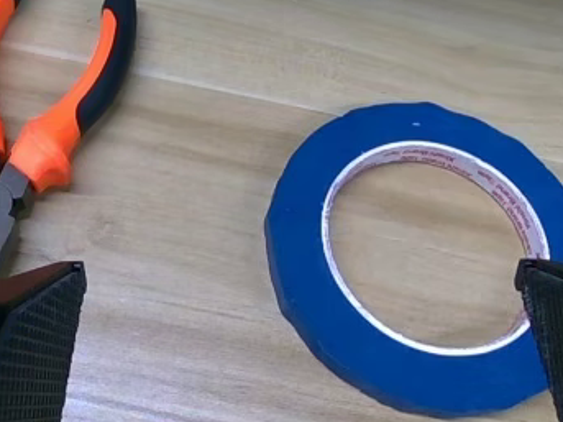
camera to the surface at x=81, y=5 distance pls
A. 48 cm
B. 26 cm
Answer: B
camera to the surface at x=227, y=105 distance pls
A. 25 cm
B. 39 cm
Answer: A
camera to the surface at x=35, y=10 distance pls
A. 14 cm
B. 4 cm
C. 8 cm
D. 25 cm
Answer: D
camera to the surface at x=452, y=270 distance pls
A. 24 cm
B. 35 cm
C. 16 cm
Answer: A
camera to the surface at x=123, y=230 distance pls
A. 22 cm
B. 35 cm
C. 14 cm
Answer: A
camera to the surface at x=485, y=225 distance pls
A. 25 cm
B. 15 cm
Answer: A
